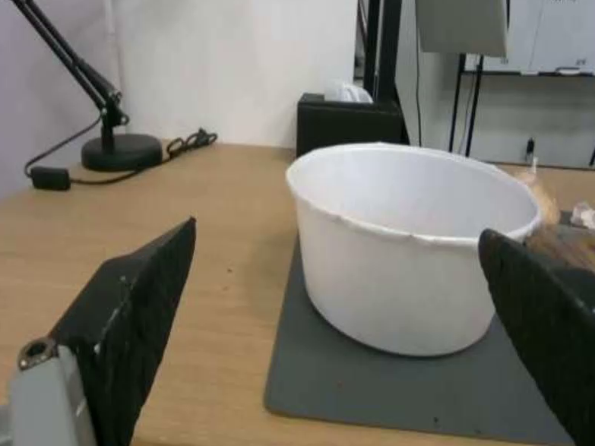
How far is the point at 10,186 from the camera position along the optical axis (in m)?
0.908

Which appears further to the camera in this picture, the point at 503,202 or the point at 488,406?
the point at 503,202

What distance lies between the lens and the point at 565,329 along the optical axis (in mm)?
83

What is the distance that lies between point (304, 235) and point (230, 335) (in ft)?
0.305

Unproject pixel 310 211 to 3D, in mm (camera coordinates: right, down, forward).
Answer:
(11, -7, 297)

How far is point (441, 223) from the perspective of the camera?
0.420m

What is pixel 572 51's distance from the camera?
2.523 m

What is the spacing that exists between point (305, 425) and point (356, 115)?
528 millimetres

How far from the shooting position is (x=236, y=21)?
31.54 inches

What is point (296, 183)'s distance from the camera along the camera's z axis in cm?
36.1

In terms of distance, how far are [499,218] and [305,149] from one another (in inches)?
16.72

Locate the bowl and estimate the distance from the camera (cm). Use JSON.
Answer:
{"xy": [399, 248], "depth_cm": 25.6}

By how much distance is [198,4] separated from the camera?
80.1cm

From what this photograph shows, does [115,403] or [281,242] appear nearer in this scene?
[115,403]

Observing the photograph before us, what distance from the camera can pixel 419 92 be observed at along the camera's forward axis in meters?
2.866

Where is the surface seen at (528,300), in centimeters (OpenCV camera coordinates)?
(6.2, 1.6, 9.5)

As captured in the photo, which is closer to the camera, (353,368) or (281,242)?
(353,368)

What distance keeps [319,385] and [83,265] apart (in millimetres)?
295
